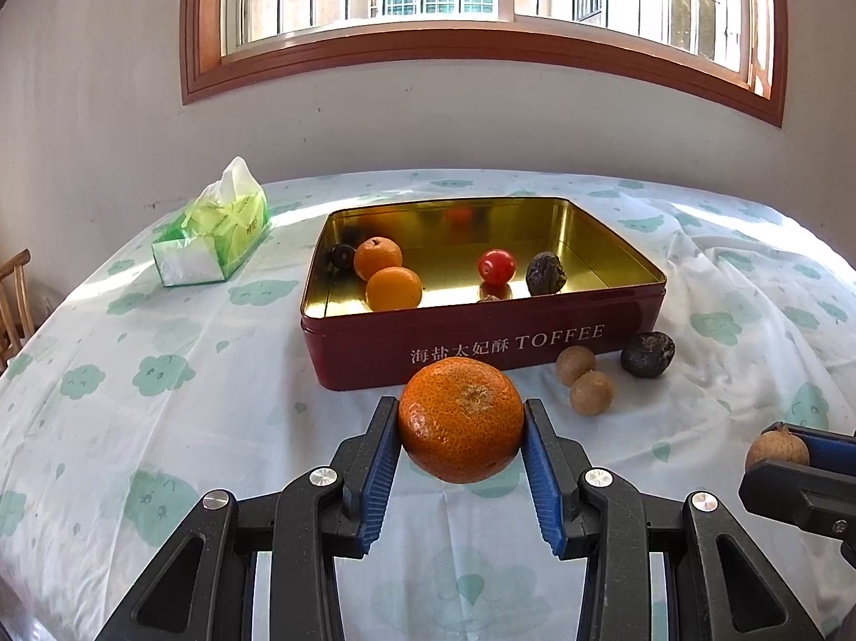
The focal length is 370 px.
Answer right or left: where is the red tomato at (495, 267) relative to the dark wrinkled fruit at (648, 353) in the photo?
left
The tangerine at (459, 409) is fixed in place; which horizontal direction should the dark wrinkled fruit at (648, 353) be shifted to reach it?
left
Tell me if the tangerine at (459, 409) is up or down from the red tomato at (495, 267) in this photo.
down
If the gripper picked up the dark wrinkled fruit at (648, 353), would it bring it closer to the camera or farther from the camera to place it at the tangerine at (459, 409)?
closer
